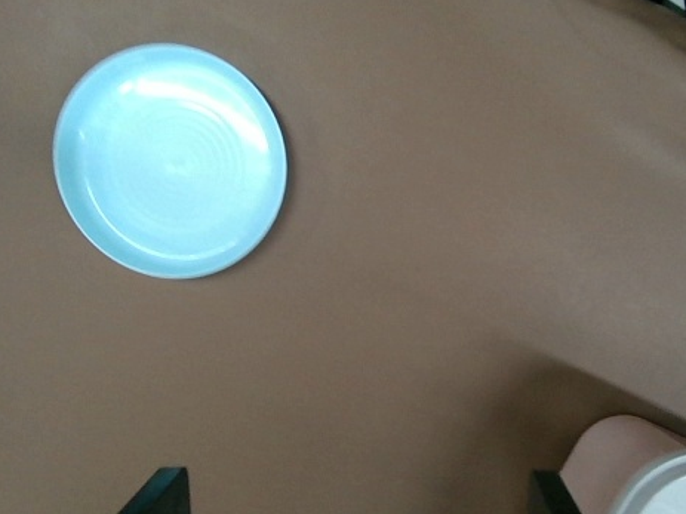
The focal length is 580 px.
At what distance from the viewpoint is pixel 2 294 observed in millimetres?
515

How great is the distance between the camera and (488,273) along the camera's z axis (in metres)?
0.501

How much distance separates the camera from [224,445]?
1.716 feet

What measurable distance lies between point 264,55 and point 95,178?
0.173 m

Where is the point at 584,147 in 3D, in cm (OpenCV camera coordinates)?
(21.0, -9.6, 48.7)

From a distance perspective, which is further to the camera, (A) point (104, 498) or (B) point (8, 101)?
(A) point (104, 498)

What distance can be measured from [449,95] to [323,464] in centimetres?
34.7

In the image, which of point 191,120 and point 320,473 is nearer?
point 191,120

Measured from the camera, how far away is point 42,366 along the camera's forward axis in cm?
52.0

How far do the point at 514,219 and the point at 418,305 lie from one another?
0.372 feet

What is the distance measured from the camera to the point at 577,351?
505 mm

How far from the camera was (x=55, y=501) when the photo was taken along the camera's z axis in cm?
53.2

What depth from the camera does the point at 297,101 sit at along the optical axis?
1.614ft

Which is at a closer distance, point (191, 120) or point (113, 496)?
point (191, 120)

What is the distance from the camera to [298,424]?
52.0 cm

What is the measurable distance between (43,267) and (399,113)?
33.0cm

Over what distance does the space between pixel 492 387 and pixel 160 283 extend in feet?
1.012

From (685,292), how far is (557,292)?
0.392ft

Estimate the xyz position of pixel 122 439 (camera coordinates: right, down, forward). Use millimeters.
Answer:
(-197, 164, 525)

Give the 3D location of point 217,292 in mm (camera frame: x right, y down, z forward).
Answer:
(-108, 31, 510)

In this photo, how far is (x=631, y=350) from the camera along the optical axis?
503 millimetres
